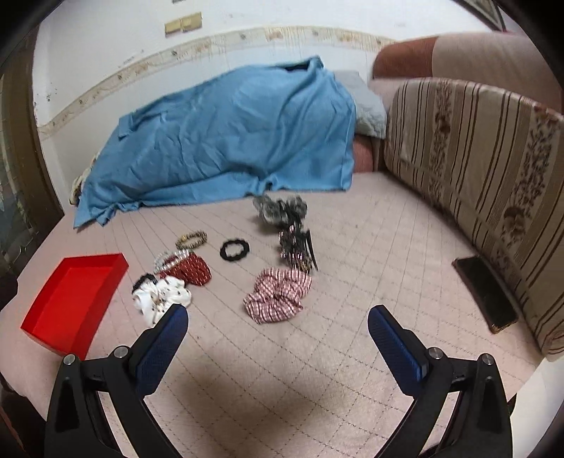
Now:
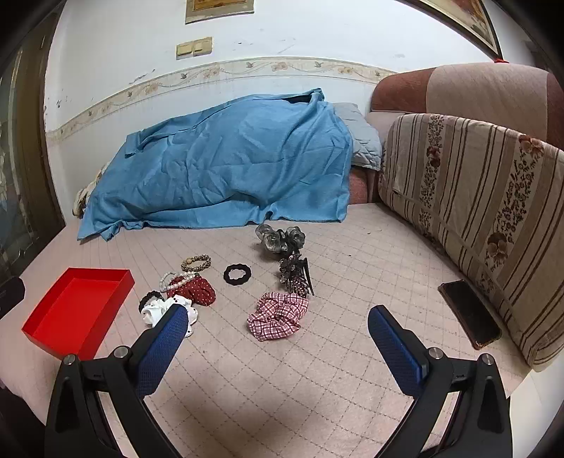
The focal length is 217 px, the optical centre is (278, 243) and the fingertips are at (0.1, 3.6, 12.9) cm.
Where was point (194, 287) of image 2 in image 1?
[188, 266]
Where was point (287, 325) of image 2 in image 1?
[288, 306]
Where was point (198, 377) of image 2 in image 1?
[192, 367]
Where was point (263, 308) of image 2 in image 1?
[261, 286]
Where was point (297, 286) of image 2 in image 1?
[299, 261]
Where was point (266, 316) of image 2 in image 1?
[264, 296]
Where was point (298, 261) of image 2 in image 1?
[300, 234]
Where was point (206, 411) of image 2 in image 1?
[199, 404]
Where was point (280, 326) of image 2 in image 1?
[280, 307]
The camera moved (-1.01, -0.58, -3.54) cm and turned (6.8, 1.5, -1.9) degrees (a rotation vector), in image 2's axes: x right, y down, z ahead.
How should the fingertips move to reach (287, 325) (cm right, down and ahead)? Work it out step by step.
In image 1: (288, 306)
Lens distortion: too large to triangulate
Depth by eye ~ 26.9 cm
Right of the camera ~ 1.2 cm
Down from the camera ~ 10.8 cm
Offset = (right, down, depth) - fingertips = (1.2, 10.8, 26.9) - (0.1, 3.6, 12.9) = (1.1, 7.2, 14.0) cm
Between the fingers? no
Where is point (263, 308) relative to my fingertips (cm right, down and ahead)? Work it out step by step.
In image 1: (261, 286)
Lens distortion: small
With the camera's turn undone = (261, 286) rotated by (-6.8, -1.5, 1.9) degrees = (253, 313)
Shift in x = 253 - 263 = -10 px
Pixels from centre = 253 - 278 = -25 px
Depth = (focal length * move right - pixels from centre * move ahead) / shift = (217 * (-1.01) - (-25) * (-3.54)) / (-10) = (-219.17 - 88.5) / (-10) = -307.67 / (-10) = 30.8 cm
Right of the camera ~ -2.2 cm
Down from the camera ~ 9.5 cm
Offset = (right, down, depth) - fingertips = (-2.2, 9.5, 30.8) - (0.1, 3.6, 12.9) = (-2.3, 5.9, 17.9) cm
Between the fingers? no
